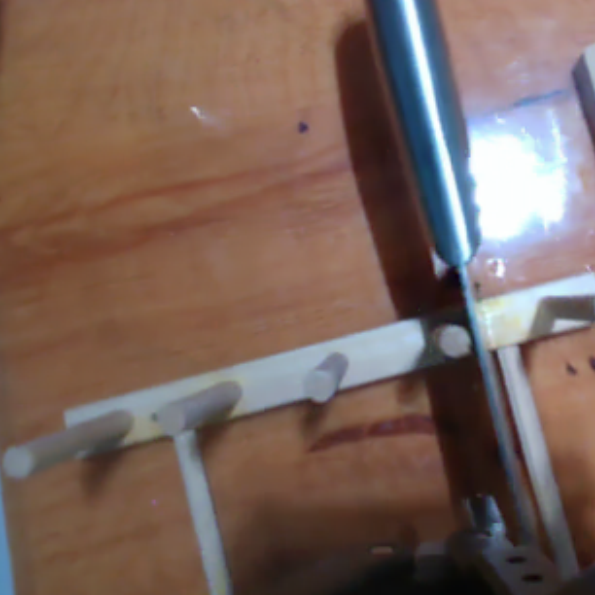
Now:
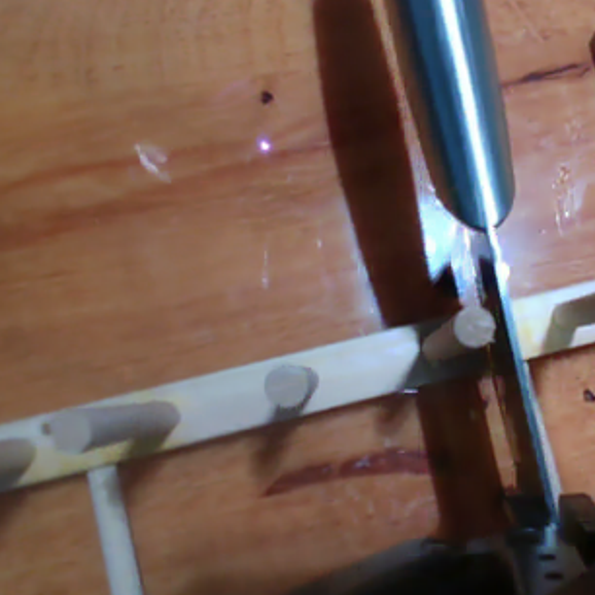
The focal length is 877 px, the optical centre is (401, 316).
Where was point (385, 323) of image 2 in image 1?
[399, 316]
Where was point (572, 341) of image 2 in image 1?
[554, 328]
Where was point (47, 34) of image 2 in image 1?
[125, 80]
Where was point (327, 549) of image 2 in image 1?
[359, 493]
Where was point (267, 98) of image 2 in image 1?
[303, 128]
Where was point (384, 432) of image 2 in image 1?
[403, 401]
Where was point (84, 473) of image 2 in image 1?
[170, 436]
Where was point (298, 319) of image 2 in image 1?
[333, 311]
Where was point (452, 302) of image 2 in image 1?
[457, 294]
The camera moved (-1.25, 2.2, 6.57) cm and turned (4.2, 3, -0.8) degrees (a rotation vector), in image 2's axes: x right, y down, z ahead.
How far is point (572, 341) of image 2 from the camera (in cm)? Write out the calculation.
Same point in image 1: (554, 328)
Lens distortion: small
Corrected for the turn = (554, 328) rotated by (-4.2, -3, 0.8) degrees = (507, 394)
Disparity in x = 507 - 572 = -65 px
Pixels from centre = 507 - 401 = 106 px
Depth = (focal length * move right - pixels from centre * move ahead) / disparity = (877 * (-1.25) - 106 * 6.57) / (-65) = (-1096.25 - 696.42) / (-65) = -1792.67 / (-65) = 27.6 cm
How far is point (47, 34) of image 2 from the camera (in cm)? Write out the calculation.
Same point in image 1: (125, 80)
Lens distortion: small
Corrected for the turn = (125, 80) rotated by (-4.2, -3, 0.8) degrees = (82, 140)
Disparity in y = 140 - 34 = 106 px
Pixels from centre = 140 - 316 = -176 px
Depth = (focal length * move down - pixels from centre * move ahead) / disparity = (877 * 2.2 - (-176) * 6.57) / 106 = (1929.4 - (-1156.32)) / 106 = 3085.72 / 106 = 29.1 cm
